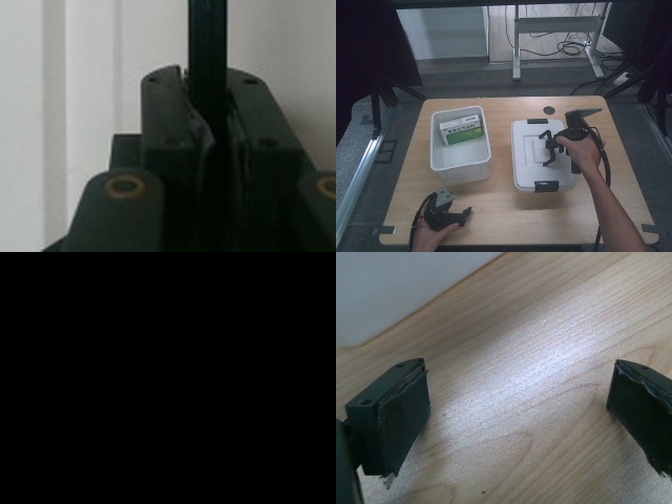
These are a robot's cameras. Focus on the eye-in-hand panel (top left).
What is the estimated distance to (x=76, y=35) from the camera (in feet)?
0.535

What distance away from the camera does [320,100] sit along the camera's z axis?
0.389ft

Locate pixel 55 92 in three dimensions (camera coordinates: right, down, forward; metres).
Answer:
(-0.038, -0.012, 0.167)

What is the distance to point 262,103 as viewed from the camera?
0.294 feet

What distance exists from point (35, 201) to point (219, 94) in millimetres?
109

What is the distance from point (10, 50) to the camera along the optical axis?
0.170m

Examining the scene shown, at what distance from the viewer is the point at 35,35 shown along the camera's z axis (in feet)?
0.536

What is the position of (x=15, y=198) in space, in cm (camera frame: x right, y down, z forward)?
(-5.5, 2.6, 17.7)

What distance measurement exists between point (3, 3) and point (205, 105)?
11.3cm

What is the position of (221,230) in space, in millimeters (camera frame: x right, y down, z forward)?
(9, 17, 85)

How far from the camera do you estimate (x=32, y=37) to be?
164 millimetres

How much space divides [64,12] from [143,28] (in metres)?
0.035

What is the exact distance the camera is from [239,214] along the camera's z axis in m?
0.079

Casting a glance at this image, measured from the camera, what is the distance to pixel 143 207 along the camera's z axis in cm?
6.9

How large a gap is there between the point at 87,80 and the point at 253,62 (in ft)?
0.195

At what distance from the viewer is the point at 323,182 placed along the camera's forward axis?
0.074 m
